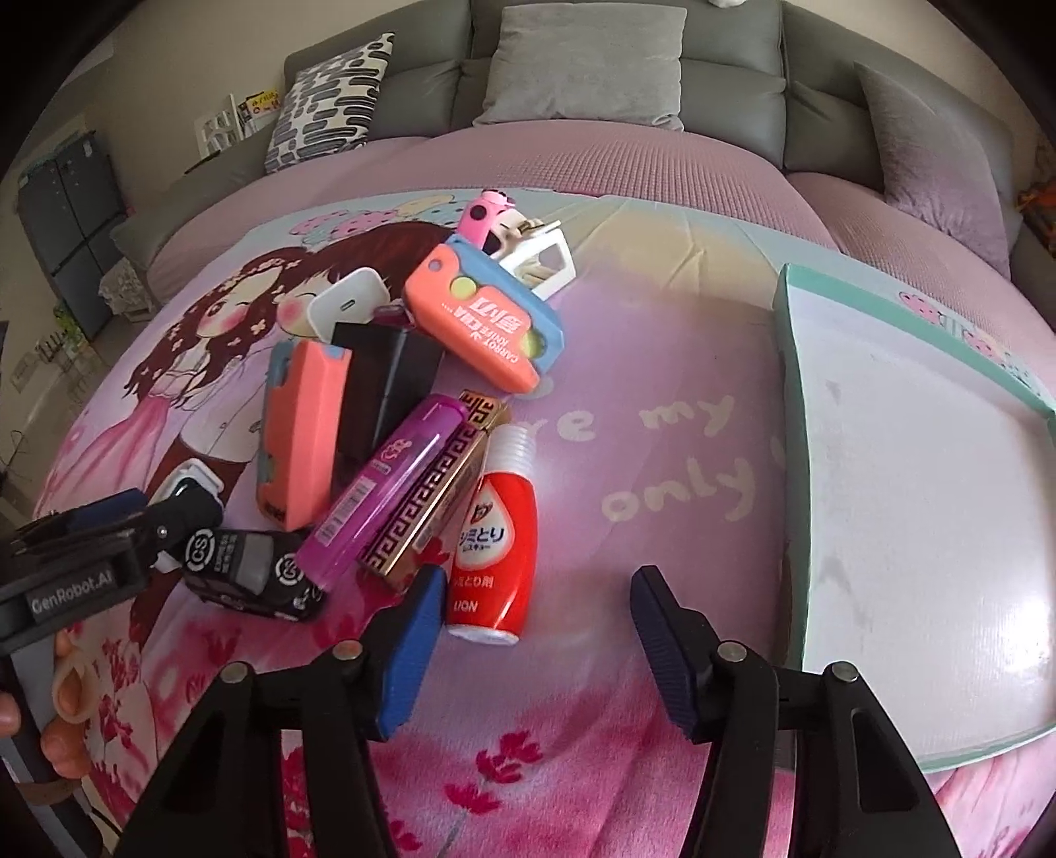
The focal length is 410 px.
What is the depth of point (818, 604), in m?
0.11
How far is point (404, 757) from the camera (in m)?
0.10
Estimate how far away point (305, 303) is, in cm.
23.4
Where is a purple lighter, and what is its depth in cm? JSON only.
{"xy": [379, 487], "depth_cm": 12.4}
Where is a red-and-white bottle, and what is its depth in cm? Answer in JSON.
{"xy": [493, 573], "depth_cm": 11.1}
